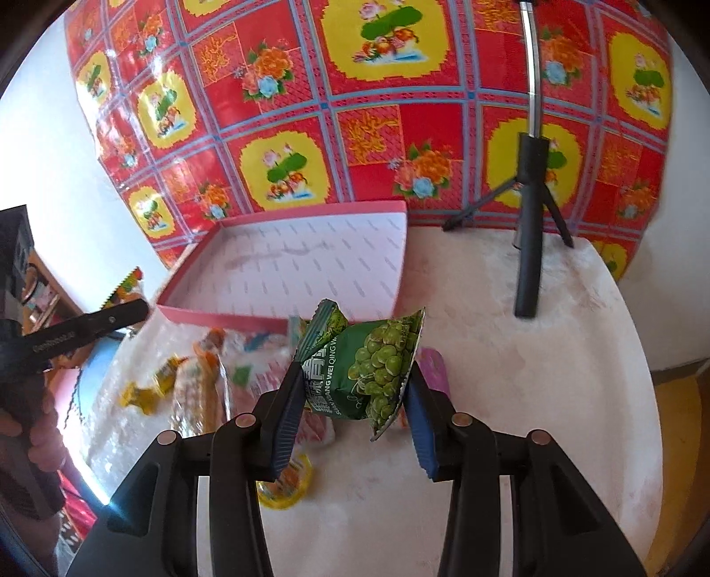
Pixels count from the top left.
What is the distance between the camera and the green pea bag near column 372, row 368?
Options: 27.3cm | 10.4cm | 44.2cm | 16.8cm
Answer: 10.4cm
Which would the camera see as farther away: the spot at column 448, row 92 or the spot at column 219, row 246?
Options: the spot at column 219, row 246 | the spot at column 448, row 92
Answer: the spot at column 219, row 246
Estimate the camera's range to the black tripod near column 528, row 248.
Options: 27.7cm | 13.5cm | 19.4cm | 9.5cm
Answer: 19.4cm
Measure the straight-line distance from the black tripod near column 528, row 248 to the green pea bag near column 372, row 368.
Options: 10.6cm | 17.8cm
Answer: 17.8cm
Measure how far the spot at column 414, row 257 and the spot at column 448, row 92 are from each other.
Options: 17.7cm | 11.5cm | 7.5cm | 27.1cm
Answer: 17.7cm
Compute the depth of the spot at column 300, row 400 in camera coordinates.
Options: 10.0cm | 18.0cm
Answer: 10.0cm
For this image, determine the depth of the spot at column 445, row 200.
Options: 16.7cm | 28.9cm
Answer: 28.9cm
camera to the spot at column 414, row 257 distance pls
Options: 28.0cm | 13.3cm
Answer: 28.0cm
